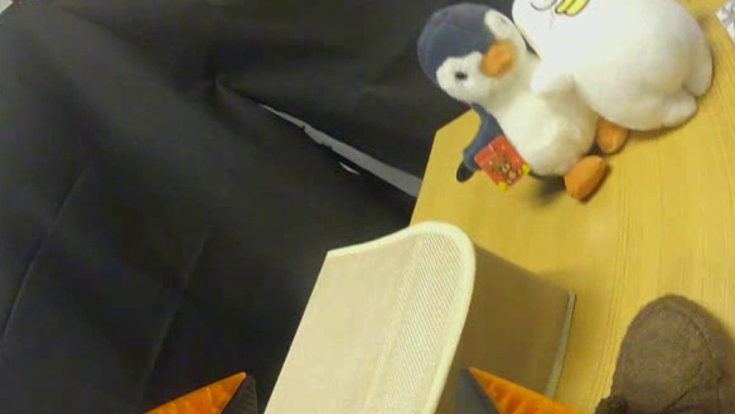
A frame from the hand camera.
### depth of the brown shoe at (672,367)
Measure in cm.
around 16.1 centimeters

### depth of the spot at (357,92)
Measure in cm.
around 90.4 centimeters

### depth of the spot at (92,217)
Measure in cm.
around 82.2 centimeters

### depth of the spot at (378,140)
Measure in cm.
around 104.2 centimeters

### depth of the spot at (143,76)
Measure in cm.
around 94.1 centimeters

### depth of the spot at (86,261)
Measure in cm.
around 79.1 centimeters

